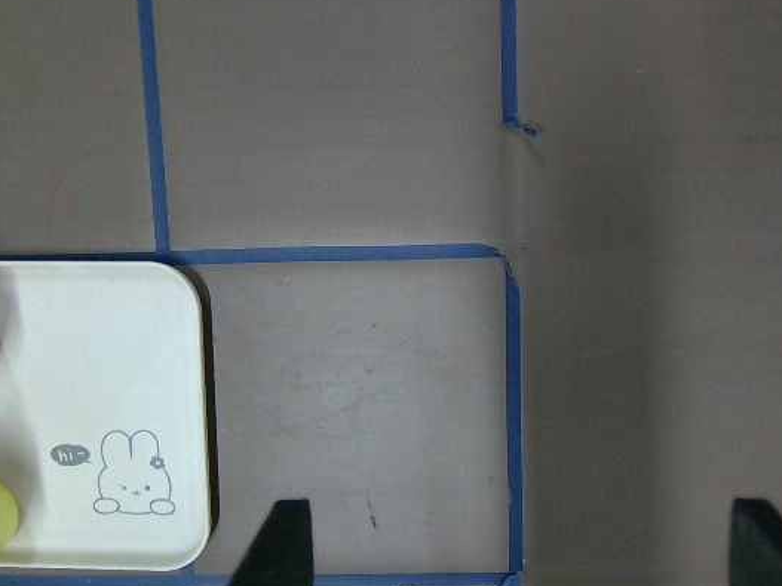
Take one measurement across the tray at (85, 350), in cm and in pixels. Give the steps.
Physical size ≈ 22.7 cm
Edges: (107, 260), (107, 570)
Apparent size = 570 − 260 = 310 px
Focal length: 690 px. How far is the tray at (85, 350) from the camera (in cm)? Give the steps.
Distance = focal length × physical size / apparent size = 690 × 22.7 / 310 = 50.5 cm
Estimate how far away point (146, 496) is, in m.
0.493
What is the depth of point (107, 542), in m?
0.498
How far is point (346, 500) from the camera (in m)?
0.493
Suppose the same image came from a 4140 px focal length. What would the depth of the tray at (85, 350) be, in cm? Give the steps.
Distance = focal length × physical size / apparent size = 4140 × 22.7 / 310 = 303.2 cm
